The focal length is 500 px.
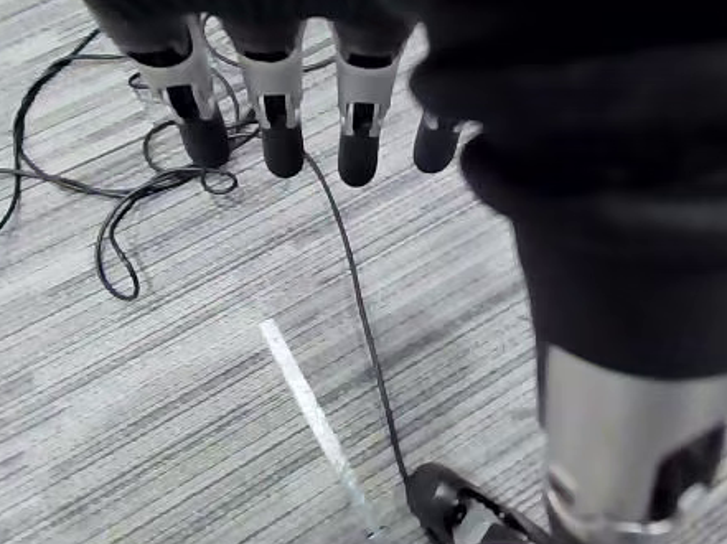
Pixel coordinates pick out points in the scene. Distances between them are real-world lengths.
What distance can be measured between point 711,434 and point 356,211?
540mm

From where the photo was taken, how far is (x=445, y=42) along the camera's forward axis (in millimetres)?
90

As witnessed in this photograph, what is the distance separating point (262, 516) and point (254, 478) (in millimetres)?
37

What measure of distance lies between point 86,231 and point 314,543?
45.8cm

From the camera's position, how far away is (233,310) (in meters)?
0.583

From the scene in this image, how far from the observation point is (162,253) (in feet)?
2.011

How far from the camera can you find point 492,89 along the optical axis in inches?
3.42

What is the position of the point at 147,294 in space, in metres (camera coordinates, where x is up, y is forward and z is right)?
(-0.027, 0.592, -0.259)

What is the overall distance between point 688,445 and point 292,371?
473mm

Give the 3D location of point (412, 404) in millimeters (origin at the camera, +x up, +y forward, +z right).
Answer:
(-144, 541, 53)

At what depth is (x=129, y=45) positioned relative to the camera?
0.316 ft

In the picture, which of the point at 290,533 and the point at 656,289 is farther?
the point at 290,533

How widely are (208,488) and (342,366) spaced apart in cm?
18.4

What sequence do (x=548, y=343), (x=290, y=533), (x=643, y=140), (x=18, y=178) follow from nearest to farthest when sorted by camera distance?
(x=643, y=140)
(x=548, y=343)
(x=290, y=533)
(x=18, y=178)

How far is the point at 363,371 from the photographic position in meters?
0.556

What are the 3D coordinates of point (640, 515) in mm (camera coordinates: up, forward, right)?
(-61, 128, 70)

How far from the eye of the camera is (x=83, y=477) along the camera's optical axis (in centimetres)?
51.3

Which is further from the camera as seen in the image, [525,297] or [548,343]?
[525,297]

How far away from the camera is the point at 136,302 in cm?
58.8

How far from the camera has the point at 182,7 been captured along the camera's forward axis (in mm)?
81

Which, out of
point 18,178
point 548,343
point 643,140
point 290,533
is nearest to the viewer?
point 643,140

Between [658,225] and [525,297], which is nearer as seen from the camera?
[658,225]

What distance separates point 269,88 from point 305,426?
44.3 cm
